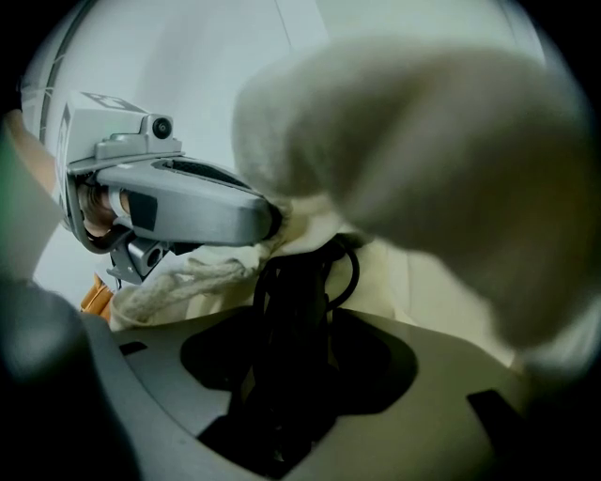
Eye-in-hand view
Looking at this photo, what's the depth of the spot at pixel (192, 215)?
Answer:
The depth is 0.053 meters.
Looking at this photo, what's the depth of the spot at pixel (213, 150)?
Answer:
The depth is 0.335 meters.
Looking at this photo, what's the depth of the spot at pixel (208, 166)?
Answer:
The depth is 0.094 meters.
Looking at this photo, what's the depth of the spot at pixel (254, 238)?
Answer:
The depth is 0.066 meters.
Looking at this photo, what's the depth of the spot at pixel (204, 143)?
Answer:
The depth is 0.320 meters.
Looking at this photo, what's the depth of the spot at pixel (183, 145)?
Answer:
The depth is 0.316 meters.
